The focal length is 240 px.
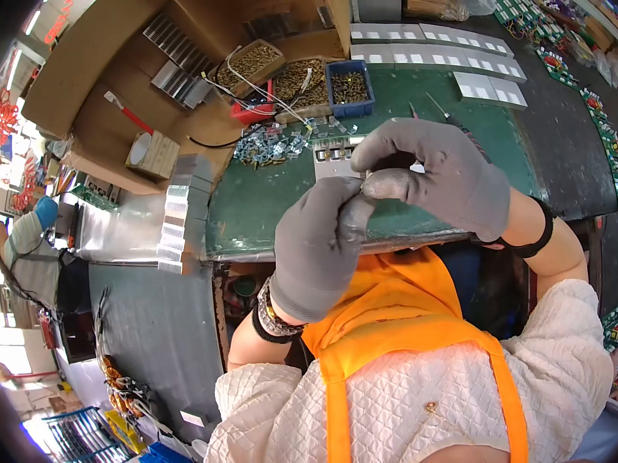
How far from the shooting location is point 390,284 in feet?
1.756

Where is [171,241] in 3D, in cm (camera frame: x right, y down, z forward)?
(-30.6, 2.4, 46.2)

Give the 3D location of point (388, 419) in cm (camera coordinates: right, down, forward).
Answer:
(6.4, 16.2, 14.6)

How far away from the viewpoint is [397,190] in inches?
6.32

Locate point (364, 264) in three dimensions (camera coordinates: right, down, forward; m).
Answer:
(0.147, 0.088, 0.615)

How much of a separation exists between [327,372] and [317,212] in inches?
7.07

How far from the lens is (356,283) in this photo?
22.42 inches

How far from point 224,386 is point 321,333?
306 mm

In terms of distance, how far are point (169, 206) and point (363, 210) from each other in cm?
47.0

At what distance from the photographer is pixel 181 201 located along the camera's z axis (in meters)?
0.465

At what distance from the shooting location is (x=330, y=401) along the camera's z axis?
188 millimetres

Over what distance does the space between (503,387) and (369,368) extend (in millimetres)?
145

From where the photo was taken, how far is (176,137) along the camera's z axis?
1.914ft

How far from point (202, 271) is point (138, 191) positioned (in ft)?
1.201

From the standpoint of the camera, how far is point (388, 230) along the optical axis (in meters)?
0.425

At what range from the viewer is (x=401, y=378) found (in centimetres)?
18.4

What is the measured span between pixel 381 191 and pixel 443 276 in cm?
44.8

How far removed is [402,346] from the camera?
0.668ft
